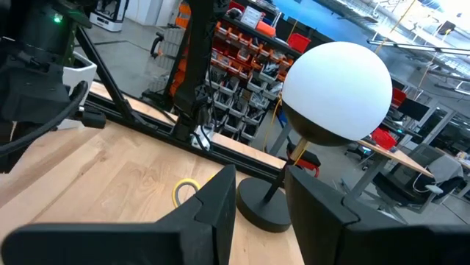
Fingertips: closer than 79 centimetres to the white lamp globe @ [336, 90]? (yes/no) yes
